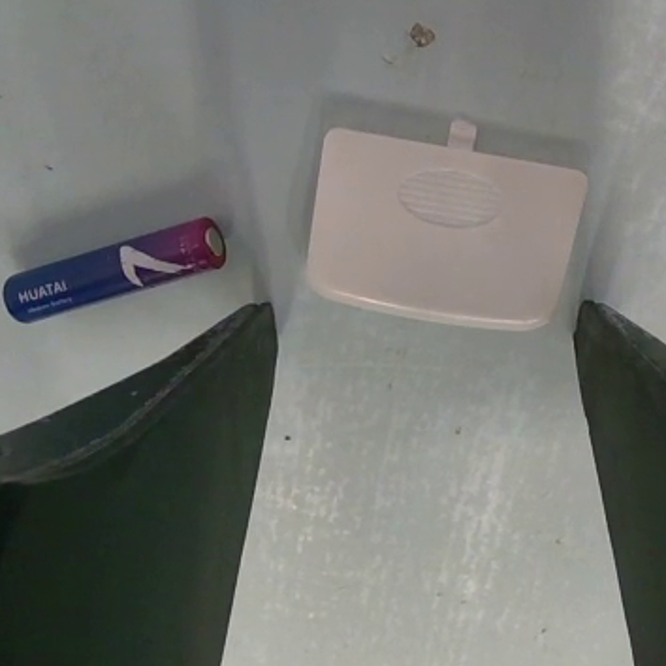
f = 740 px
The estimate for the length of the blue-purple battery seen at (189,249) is 4.4cm.
